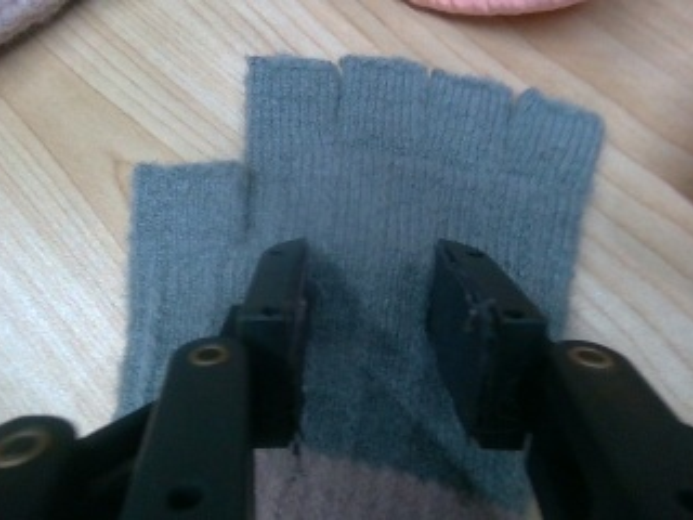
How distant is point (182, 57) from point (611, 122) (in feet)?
0.408

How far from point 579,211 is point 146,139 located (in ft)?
0.369

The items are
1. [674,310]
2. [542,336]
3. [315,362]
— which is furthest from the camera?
[674,310]

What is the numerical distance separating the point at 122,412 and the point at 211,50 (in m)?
0.103

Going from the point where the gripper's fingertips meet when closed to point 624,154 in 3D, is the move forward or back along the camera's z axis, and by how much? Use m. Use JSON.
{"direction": "forward", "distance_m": 0.019}

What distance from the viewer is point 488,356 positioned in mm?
70

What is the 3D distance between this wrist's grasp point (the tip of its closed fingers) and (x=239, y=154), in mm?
48

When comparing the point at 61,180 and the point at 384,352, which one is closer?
the point at 384,352

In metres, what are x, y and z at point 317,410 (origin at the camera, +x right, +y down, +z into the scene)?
(-0.006, 0.030, 0.092)

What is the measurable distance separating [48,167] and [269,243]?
74 millimetres

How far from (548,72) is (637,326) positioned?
0.075 m

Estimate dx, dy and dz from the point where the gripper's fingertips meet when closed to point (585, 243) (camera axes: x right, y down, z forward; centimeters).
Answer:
(5.8, -1.1, 1.1)

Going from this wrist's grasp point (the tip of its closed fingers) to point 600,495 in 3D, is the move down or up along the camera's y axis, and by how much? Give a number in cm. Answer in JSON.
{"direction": "down", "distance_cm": 1.8}

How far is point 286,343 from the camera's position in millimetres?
68

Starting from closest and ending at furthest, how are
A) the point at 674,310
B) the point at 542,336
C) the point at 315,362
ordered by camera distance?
1. the point at 542,336
2. the point at 315,362
3. the point at 674,310

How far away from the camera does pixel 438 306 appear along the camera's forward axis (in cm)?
9.1

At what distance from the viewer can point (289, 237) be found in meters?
0.098

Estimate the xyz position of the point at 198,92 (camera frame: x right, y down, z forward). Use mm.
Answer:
(-43, -48, 133)

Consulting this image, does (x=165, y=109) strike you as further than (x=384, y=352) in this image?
Yes

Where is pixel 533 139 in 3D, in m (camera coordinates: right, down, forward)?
(0.042, -0.027, 0.108)

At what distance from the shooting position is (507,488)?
91mm

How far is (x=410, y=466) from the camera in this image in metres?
0.091

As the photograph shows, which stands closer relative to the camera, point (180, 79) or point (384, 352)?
point (384, 352)

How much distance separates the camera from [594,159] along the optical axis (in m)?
0.125

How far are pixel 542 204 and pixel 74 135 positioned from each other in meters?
0.123

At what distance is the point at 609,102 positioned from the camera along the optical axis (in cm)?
13.7

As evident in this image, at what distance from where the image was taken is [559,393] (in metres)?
0.063
